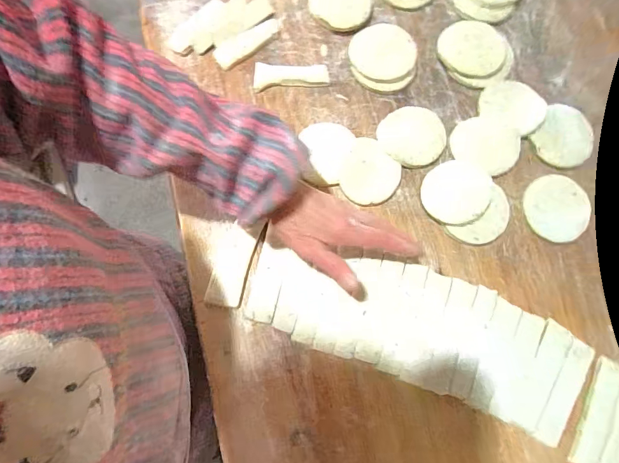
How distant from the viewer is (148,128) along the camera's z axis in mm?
278

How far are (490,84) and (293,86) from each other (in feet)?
0.79

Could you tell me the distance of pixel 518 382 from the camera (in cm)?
38.3

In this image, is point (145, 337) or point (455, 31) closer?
point (145, 337)

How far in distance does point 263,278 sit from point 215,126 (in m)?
0.17

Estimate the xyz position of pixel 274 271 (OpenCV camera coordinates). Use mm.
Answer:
(-38, 44, 407)

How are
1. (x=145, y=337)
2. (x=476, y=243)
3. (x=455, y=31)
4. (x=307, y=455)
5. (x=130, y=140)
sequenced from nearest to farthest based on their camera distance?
(x=145, y=337) < (x=130, y=140) < (x=307, y=455) < (x=476, y=243) < (x=455, y=31)

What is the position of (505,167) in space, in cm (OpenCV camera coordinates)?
(23.1, -7.5, 44.2)

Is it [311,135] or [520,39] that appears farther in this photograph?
[520,39]

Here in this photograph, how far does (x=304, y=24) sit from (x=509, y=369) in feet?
1.57

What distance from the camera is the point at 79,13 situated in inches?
9.71

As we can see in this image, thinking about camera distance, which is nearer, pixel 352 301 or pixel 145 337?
pixel 145 337

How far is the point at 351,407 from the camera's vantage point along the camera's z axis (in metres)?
0.39

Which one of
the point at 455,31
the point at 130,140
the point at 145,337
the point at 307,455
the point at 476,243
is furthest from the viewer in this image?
the point at 455,31

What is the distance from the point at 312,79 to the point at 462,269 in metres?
0.29

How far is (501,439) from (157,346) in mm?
351

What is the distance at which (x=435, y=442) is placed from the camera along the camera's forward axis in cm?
38.5

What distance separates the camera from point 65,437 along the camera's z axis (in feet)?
0.56

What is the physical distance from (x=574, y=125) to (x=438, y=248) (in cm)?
21.7

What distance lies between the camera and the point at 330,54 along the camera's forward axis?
1.583ft

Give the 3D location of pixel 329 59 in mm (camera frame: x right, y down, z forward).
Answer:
(26, -221, 480)

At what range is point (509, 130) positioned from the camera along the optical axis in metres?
0.44

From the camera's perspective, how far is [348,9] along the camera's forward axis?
0.47 metres
